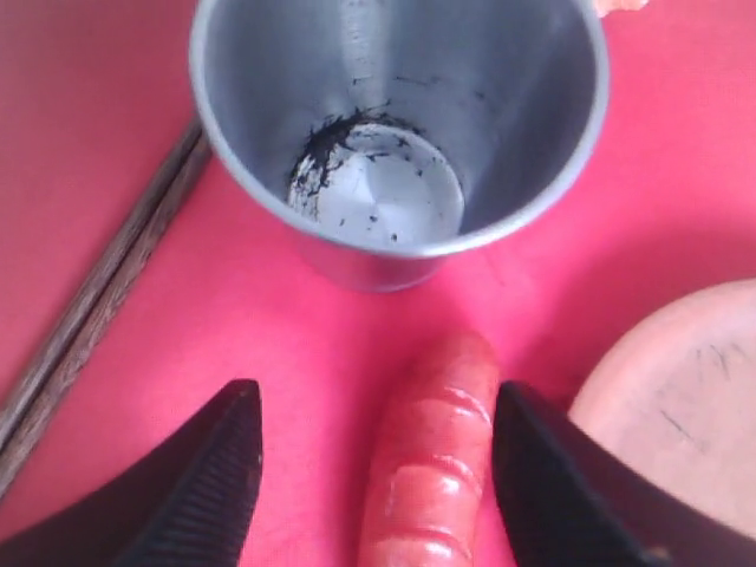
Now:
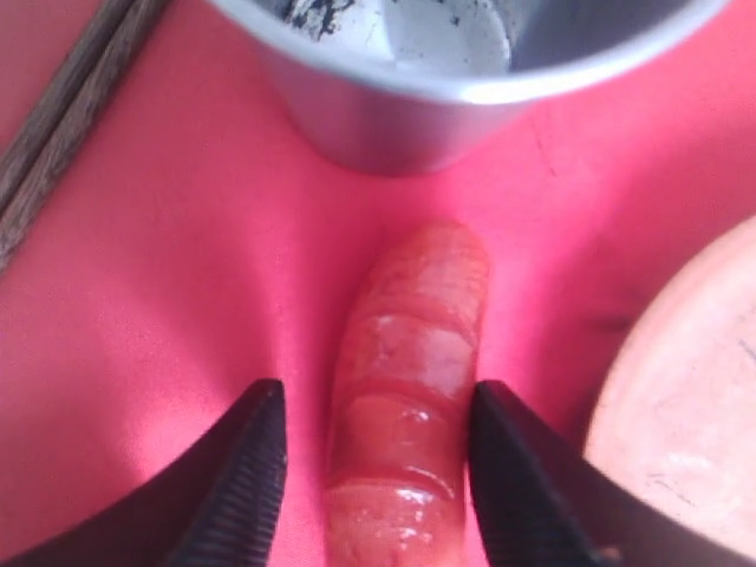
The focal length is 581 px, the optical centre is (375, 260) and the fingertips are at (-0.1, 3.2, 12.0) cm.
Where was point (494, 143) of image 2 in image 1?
[456, 263]
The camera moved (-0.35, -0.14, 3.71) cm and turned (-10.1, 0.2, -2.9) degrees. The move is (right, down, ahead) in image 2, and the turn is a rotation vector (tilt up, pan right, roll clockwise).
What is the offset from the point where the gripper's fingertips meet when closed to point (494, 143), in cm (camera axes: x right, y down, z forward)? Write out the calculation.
Same point in image 1: (456, 263)
Lens distortion: small
Corrected for the turn = (456, 263) rotated by (10.1, -0.2, 2.9) degrees = (457, 164)
Disparity in x = 457 − 494 = -37 px
Pixels from centre = 457 − 375 = 82 px
Depth = (focal length × move right − pixels from centre × move ahead) ÷ disparity = (581 × (-0.35) − 82 × 3.71) ÷ (-37) = (-203.35 − 304.22) ÷ (-37) = -507.57 ÷ (-37) = 13.7 cm
Right of the camera = (x − centre x) × depth ÷ focal length = (494 − 375) × 13.7 ÷ 581 = 2.8 cm
Down from the camera = (y − centre y) × depth ÷ focal length = (143 − 260) × 13.7 ÷ 581 = -2.8 cm
From the fingertips = (right, down, depth) − fingertips = (2.8, -2.8, 13.7) − (-0.1, 3.2, 12.0) = (2.9, -6.0, 1.7) cm
If I closed now, would that point be between the fingertips? no
